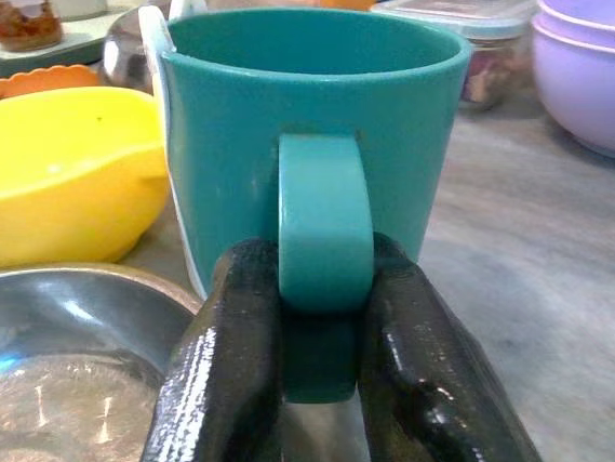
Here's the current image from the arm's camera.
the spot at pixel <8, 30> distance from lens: 43 cm
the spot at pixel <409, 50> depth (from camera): 14 cm
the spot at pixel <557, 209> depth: 20 cm
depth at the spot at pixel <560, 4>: 25 cm
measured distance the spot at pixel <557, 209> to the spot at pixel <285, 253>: 18 cm
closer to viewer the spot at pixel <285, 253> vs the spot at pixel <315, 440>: The spot at pixel <285, 253>
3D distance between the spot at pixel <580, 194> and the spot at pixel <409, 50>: 13 cm
